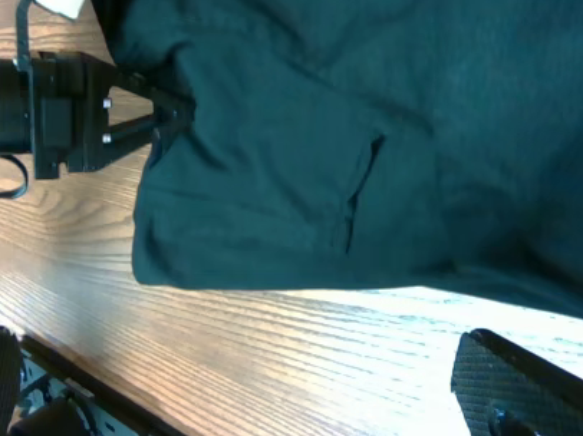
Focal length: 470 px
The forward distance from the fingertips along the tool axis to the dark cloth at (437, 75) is 6 inches.
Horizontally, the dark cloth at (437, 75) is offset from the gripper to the right.
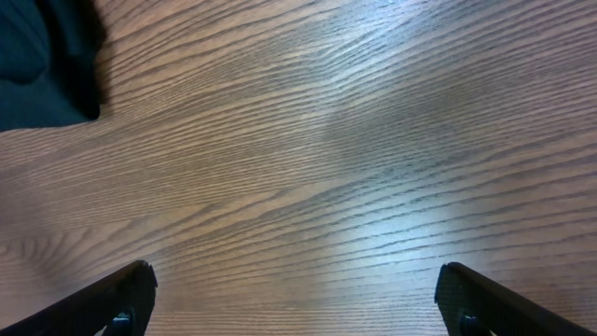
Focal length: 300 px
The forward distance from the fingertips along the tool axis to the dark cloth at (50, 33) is 8 inches.
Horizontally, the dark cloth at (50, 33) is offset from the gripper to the left.
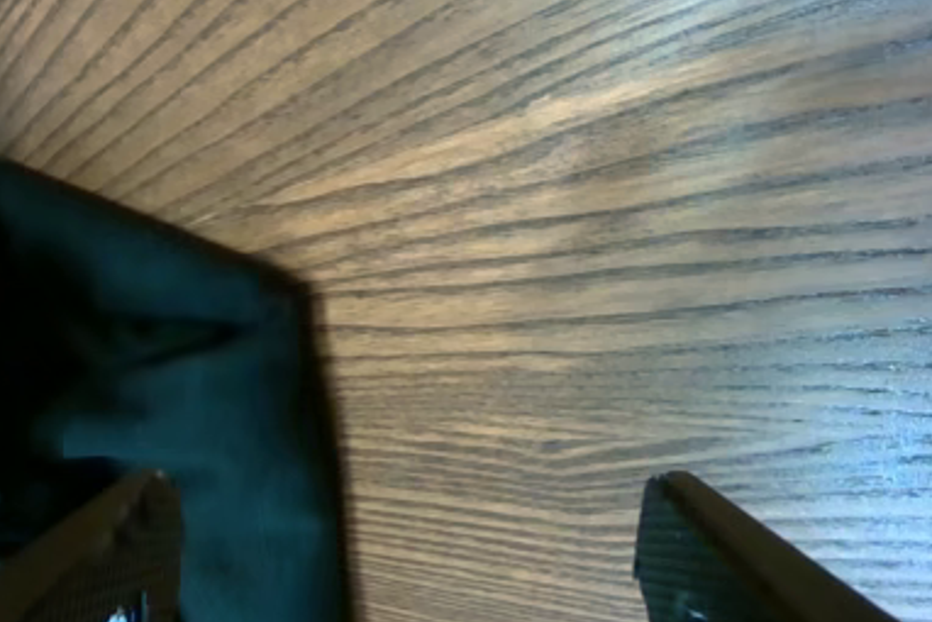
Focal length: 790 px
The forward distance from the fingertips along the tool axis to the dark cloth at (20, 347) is 5 inches.
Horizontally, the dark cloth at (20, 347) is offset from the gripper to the left.
